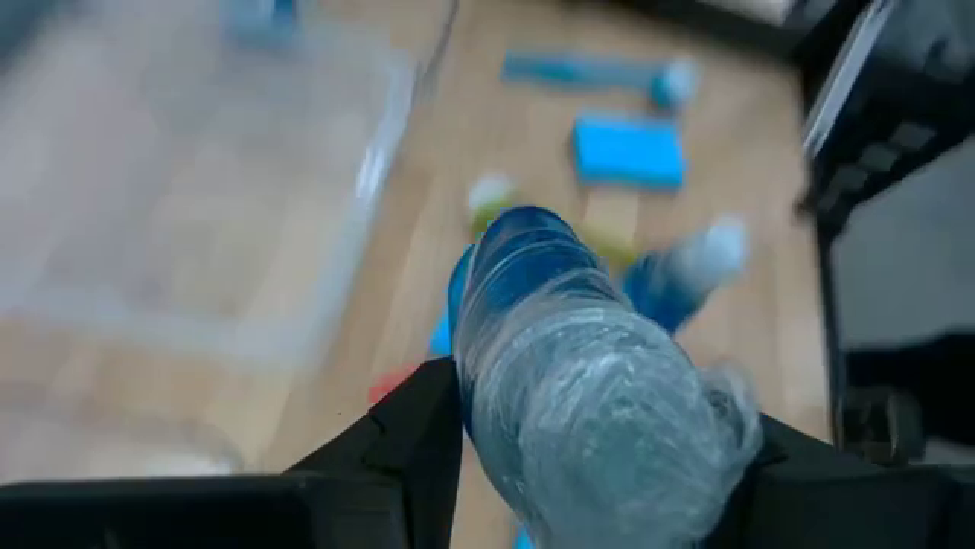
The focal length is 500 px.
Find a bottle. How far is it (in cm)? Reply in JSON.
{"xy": [672, 281], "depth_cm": 27.3}
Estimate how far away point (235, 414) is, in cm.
32.2
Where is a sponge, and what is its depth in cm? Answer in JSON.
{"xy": [628, 147], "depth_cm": 46.8}
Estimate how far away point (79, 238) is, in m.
0.35
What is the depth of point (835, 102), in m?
0.54
